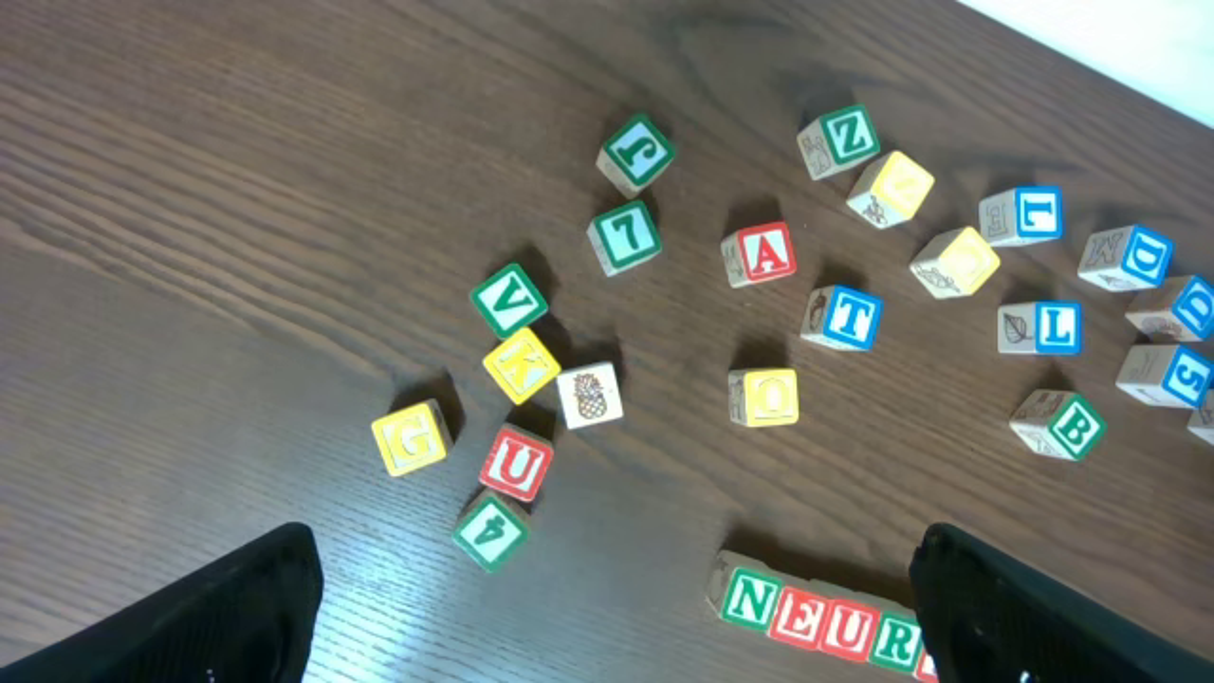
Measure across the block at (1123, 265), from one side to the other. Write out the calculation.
True size ≈ 4.0 cm
Edge pixels: (1116, 290), (1134, 226)
Size in pixels = √((1134 − 1116)² + (290 − 226)²) = 66 px
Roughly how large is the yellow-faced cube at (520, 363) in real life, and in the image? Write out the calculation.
True size ≈ 3.0 cm
Edge pixels: (503, 342), (539, 388)
Size in pixels = √((539 − 503)² + (388 − 342)²) = 58 px
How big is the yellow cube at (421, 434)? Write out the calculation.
True size ≈ 3.5 cm
Edge pixels: (379, 450), (447, 425)
Size in pixels = √((447 − 379)² + (450 − 425)²) = 72 px
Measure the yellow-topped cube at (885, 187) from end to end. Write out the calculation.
True size ≈ 3.5 cm
Edge pixels: (866, 172), (916, 210)
Size in pixels = √((916 − 866)² + (210 − 172)²) = 63 px
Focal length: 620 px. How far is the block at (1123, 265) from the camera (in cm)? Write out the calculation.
Distance = focal length × true size / size in pixels = 620 × 4.0 / 66 = 37.6 cm
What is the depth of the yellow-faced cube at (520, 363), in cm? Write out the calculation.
Distance = focal length × true size / size in pixels = 620 × 3.0 / 58 = 32.1 cm
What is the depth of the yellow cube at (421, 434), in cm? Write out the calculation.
Distance = focal length × true size / size in pixels = 620 × 3.5 / 72 = 30.1 cm
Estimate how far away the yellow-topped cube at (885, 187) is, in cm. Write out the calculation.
Distance = focal length × true size / size in pixels = 620 × 3.5 / 63 = 34.4 cm
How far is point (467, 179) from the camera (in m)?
0.35
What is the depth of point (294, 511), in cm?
33.3
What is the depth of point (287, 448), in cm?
33.3
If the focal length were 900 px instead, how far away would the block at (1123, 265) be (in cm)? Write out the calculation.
Distance = focal length × true size / size in pixels = 900 × 4.0 / 66 = 54.5 cm
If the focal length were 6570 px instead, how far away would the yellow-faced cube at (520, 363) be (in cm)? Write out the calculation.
Distance = focal length × true size / size in pixels = 6570 × 3.0 / 58 = 339.8 cm
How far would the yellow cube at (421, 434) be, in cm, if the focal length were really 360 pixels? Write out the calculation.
Distance = focal length × true size / size in pixels = 360 × 3.5 / 72 = 17.5 cm
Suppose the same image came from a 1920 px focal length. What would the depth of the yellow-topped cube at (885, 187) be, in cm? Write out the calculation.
Distance = focal length × true size / size in pixels = 1920 × 3.5 / 63 = 106.7 cm
